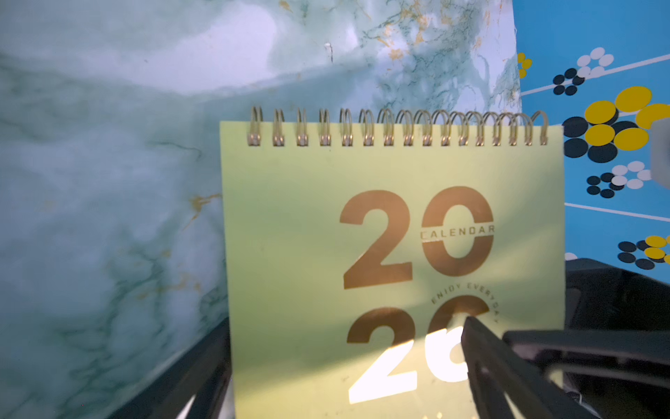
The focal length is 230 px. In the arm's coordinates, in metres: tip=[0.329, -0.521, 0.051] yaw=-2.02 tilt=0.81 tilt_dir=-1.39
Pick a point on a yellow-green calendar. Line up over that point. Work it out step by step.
Yellow-green calendar: at (290, 224)
Going straight down, the gripper lands at: (346, 329)
Error right in the picture ≈ -0.020 m
Error up in the picture ≈ 0.041 m
Picture right, in the arm's axes = (cos(yaw), sin(yaw)) = (cos(-2.02), sin(-2.02)) = (-0.434, -0.901)
Picture up, in the arm's axes = (-sin(yaw), cos(yaw)) = (0.901, -0.434)
Move = error right * picture right + error up * picture up = -0.020 * (-0.434, -0.901) + 0.041 * (0.901, -0.434) = (0.046, 0.000) m
New position = tip + move = (0.329, -0.521) + (0.046, 0.000) = (0.375, -0.521) m
Length of the move = sqrt(0.046^2 + 0.000^2) = 0.046 m
Lined up before the move (within 0.02 m)? 0.046 >= 0.02, so no
